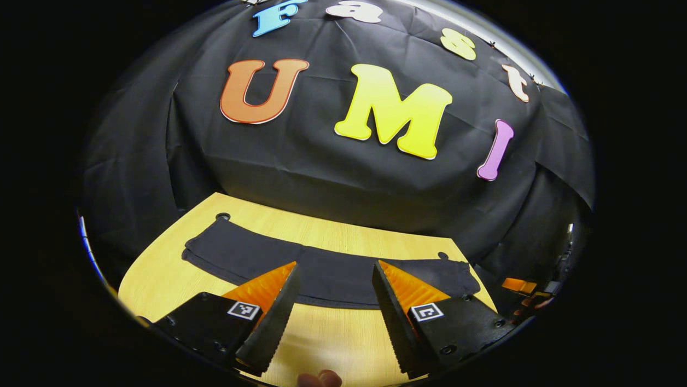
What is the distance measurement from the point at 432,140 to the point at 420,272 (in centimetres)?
46.4

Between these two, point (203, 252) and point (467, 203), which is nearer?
point (203, 252)

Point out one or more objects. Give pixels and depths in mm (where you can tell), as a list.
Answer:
- pale wooden counter (333, 346)
- jeans (327, 272): 405 mm

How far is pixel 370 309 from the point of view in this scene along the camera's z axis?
314 millimetres

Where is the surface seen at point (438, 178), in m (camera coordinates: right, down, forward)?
(0.324, -0.060, 0.531)

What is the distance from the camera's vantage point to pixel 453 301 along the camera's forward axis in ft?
0.207

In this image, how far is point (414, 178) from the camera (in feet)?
1.762

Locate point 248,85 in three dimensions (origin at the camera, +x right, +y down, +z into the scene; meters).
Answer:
(-0.323, -0.420, 0.423)

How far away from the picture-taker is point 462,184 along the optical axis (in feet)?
1.772

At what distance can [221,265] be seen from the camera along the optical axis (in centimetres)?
30.8

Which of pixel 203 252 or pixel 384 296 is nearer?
pixel 384 296

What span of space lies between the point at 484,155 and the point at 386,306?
2.169 ft

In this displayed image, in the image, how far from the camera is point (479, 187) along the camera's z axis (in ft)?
1.771

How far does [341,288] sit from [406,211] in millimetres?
393

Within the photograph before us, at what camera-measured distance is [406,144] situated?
0.491 meters

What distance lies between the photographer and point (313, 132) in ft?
1.640

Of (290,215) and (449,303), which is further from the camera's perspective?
(290,215)

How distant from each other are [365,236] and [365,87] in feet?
1.847
